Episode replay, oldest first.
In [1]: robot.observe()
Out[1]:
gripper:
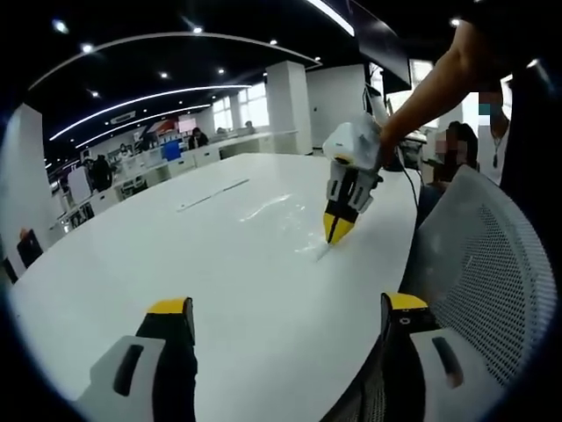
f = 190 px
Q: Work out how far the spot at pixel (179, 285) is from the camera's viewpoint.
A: 25.8 centimeters
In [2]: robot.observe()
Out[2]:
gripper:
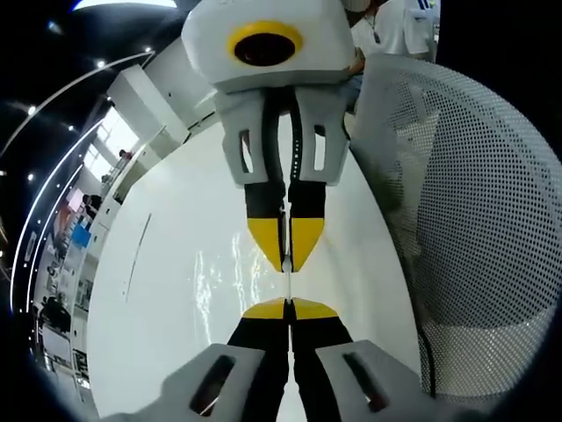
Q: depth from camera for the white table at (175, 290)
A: 27.1 centimeters
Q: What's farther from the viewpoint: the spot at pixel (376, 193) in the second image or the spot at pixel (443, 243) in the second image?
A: The spot at pixel (376, 193) in the second image
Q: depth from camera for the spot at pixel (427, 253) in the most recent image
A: 16.0 centimeters
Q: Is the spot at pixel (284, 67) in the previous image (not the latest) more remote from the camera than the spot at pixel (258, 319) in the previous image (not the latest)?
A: Yes
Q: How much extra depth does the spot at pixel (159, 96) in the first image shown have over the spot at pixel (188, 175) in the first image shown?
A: 307.6 centimeters
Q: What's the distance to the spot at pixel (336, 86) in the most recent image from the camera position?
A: 9.2 centimeters
